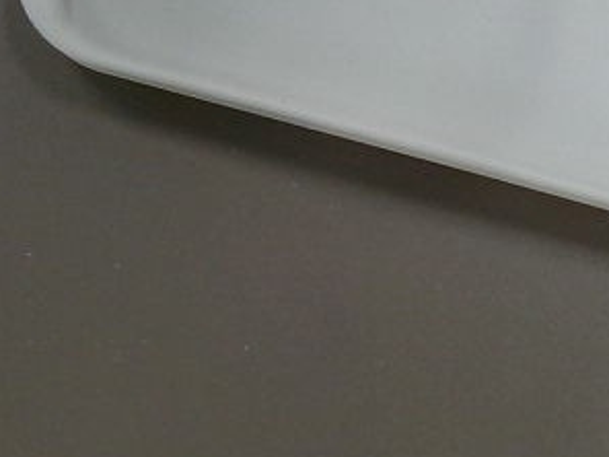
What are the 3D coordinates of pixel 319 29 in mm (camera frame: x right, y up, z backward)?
(4, 57, -276)

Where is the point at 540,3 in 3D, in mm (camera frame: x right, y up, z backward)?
(67, 64, -275)

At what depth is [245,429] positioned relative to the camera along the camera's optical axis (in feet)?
0.813

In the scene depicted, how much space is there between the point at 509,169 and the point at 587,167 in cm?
2.3

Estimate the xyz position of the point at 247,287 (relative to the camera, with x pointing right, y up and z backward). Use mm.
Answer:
(-15, -16, -258)

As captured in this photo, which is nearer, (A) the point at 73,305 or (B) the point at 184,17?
(A) the point at 73,305

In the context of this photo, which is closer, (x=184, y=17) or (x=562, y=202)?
(x=562, y=202)

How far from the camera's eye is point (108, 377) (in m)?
0.253

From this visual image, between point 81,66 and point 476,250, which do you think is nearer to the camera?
point 476,250

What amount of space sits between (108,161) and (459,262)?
102 millimetres

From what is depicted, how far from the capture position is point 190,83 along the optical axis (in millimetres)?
267

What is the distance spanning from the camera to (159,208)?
10.46 inches

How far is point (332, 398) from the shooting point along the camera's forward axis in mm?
249

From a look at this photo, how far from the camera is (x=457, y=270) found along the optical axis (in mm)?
256

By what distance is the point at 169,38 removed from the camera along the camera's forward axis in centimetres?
27.9

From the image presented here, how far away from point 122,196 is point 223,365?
0.056 meters

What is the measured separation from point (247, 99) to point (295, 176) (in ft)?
0.081

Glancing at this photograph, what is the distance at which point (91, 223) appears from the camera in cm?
26.6

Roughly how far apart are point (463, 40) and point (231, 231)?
8.5 centimetres

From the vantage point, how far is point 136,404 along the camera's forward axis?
251 mm
